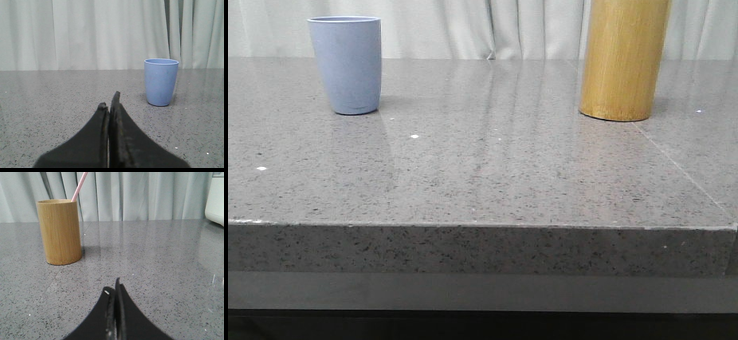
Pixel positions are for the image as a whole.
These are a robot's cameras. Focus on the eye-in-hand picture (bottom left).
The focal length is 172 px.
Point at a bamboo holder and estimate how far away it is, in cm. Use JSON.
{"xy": [60, 231], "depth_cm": 34.5}
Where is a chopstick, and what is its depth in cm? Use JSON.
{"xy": [79, 186], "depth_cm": 36.7}
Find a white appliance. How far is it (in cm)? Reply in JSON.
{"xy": [215, 198], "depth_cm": 59.7}
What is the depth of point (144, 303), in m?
0.25
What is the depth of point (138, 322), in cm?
7.2
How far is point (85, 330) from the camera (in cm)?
6.7
